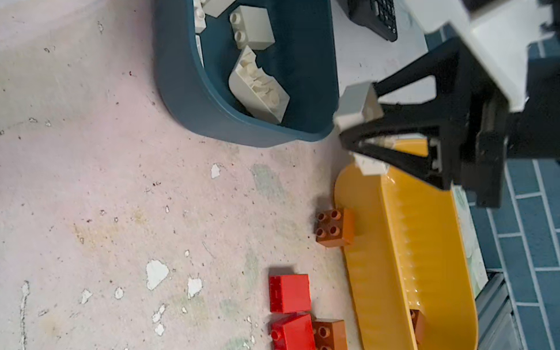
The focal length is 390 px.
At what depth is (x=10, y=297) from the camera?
0.641 feet

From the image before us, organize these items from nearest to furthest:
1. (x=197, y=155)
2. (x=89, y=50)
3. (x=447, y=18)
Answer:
(x=447, y=18)
(x=89, y=50)
(x=197, y=155)

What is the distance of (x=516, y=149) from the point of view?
251mm

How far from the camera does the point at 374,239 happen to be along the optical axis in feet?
1.360

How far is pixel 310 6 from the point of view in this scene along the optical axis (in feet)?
1.323

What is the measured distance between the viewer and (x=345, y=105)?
0.966 feet

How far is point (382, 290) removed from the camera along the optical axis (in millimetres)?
415

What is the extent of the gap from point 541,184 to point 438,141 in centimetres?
61.8

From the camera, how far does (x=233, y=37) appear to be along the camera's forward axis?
380 mm

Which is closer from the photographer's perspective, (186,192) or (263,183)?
(186,192)

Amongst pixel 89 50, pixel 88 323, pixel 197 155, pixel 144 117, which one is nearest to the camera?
pixel 88 323

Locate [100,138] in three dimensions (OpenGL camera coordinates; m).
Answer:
(-0.127, 0.024, -0.257)

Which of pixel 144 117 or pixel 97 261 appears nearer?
pixel 97 261

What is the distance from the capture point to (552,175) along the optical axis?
755mm

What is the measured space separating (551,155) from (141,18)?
284mm

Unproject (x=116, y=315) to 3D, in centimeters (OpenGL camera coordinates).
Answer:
(-11.1, -8.9, -24.0)

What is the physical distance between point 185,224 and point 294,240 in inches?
5.20

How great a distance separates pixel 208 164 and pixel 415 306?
14.28 inches

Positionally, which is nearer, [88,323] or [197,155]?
[88,323]

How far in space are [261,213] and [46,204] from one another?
7.58 inches

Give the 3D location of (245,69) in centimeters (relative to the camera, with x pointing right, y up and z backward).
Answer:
(-3.4, 8.5, -35.1)

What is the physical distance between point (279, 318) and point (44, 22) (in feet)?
0.958

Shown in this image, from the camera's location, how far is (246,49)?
1.172ft
